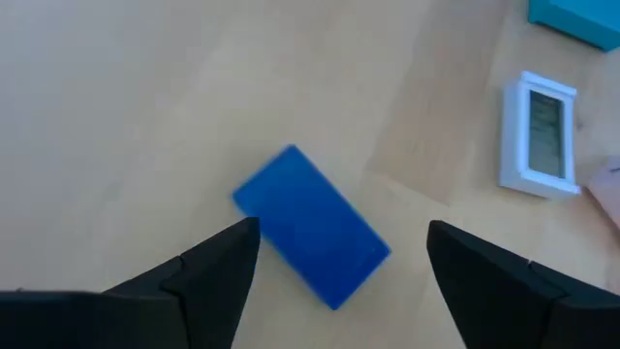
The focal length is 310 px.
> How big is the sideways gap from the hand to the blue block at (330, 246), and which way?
left 0.3 centimetres
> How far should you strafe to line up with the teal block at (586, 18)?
right 15.7 centimetres
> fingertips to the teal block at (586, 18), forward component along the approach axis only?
11.6 centimetres
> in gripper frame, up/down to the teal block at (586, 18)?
up 8.2 centimetres
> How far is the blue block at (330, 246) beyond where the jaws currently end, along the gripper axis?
1.5 centimetres
